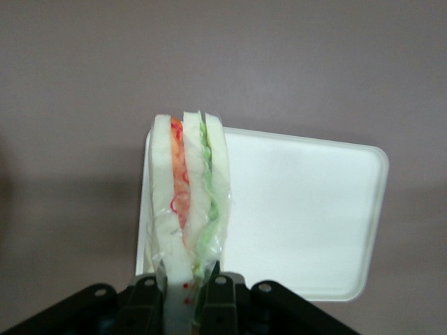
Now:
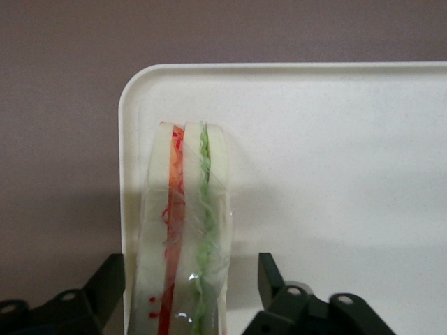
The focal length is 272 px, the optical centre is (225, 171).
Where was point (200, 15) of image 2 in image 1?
[194, 96]
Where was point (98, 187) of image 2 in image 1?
[127, 180]
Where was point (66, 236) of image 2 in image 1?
[104, 207]
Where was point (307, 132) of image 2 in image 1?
[241, 161]
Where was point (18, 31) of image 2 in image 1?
[88, 88]
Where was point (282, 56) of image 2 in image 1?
[233, 123]
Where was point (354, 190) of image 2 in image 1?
[260, 191]
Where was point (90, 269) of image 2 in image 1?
[117, 225]
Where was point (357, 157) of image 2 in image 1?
[263, 176]
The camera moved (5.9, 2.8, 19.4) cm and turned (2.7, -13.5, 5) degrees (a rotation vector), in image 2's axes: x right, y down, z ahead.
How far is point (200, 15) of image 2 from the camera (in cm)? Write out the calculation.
Same point in image 1: (194, 96)
Lens distortion: small
Without the rotation = (194, 96) rotated by (-2.7, 13.5, -5) degrees = (252, 110)
Disparity in y = 110 − 15 = 95 px
Pixels from centre = 110 − 171 = -61 px
Depth = (focal length × move down − pixels from centre × move ahead) / disparity = (272 × 2.8 − (-61) × 19.4) / 95 = (761.6 − (-1183.4)) / 95 = 1945 / 95 = 20.5 cm
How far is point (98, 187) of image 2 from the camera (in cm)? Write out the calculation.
Same point in image 1: (127, 180)
Lens distortion: small
Without the rotation = (127, 180) rotated by (-2.7, 13.5, -5) degrees = (196, 197)
Disparity in x = 196 − 98 = 98 px
Pixels from centre = 196 − 225 = -29 px
Depth = (focal length × move right − pixels from centre × move ahead) / disparity = (272 × 5.9 − (-29) × 19.4) / 98 = (1604.8 − (-562.6)) / 98 = 2167.4 / 98 = 22.1 cm
